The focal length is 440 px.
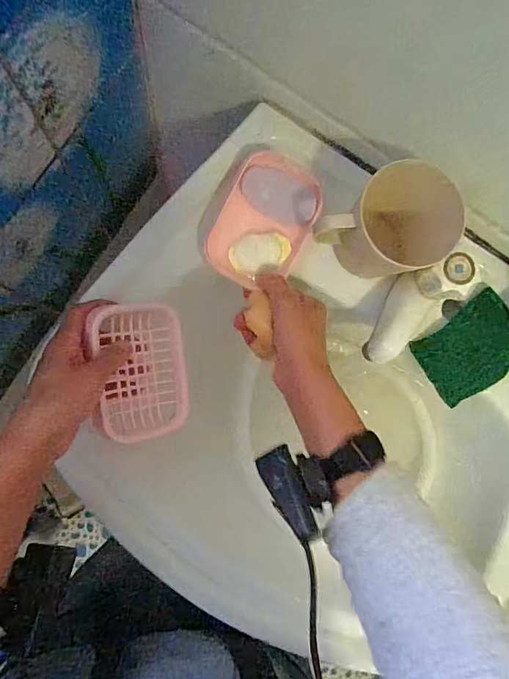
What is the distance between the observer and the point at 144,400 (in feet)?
1.374

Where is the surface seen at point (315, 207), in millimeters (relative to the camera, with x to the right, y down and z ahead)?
(61, -132, 444)

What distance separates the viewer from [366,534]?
306 millimetres

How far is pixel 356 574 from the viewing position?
31.0 cm

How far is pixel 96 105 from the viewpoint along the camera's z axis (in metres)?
0.475

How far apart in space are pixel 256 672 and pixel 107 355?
306 mm

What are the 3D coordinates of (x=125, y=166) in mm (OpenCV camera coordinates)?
(-170, -227, 581)

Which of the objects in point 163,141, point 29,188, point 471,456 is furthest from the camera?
point 163,141

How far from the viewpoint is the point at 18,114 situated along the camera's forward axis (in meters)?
0.374

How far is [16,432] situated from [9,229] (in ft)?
0.786

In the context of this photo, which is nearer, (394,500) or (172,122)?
(394,500)

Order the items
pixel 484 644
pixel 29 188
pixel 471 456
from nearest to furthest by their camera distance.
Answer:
1. pixel 484 644
2. pixel 29 188
3. pixel 471 456

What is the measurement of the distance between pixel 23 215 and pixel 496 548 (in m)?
0.628

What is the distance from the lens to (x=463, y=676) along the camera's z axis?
0.247m

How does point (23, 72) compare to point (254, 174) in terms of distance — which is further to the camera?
point (254, 174)

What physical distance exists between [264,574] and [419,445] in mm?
248

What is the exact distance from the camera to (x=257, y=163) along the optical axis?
421mm

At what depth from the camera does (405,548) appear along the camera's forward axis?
290mm

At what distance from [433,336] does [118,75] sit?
1.436 ft

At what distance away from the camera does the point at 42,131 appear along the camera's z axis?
1.366 ft

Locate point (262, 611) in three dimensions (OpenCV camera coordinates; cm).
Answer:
(0.8, 27.6, 44.9)

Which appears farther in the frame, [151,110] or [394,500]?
[151,110]

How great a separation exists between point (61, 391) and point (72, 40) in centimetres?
30.4
